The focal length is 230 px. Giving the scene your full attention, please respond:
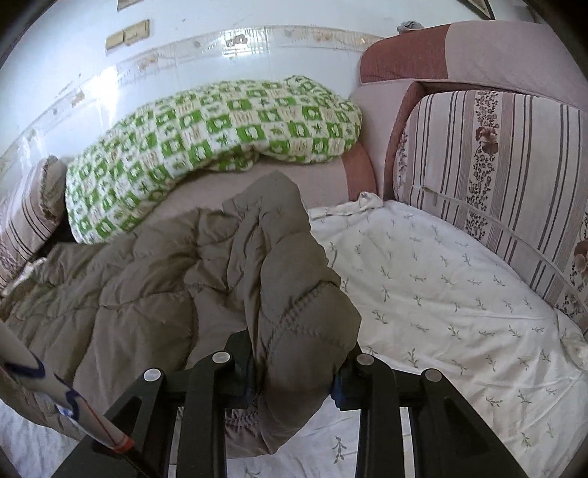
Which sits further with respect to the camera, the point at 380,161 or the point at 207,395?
the point at 380,161

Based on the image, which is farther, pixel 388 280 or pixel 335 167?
pixel 335 167

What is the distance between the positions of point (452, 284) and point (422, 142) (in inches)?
13.68

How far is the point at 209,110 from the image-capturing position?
1.209ft

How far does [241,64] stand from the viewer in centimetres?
58.3

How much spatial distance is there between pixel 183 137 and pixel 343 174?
366mm

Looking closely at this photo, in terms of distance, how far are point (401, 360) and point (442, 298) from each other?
0.406 ft

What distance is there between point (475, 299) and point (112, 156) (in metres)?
0.71

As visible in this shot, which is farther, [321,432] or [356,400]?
[321,432]

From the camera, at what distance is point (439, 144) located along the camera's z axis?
0.40m

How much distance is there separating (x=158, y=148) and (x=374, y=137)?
53.1cm

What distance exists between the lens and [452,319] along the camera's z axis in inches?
9.30

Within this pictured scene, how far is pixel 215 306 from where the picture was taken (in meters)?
0.14

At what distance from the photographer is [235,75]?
1.959 ft

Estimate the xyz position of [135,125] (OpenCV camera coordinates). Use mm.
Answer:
(-331, -248, 360)

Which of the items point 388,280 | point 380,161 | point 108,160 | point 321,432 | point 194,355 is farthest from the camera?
point 380,161

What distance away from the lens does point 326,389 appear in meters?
0.07

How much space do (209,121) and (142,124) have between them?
16.0 cm

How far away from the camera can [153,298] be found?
0.14m

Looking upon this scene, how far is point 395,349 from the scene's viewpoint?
216 millimetres

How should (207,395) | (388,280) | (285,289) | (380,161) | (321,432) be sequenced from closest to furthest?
(207,395) < (285,289) < (321,432) < (388,280) < (380,161)

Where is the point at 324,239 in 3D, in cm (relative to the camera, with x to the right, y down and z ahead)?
(5.8, 0.1, 43.1)

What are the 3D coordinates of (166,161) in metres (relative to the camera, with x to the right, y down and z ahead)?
(-0.229, -0.145, 0.356)
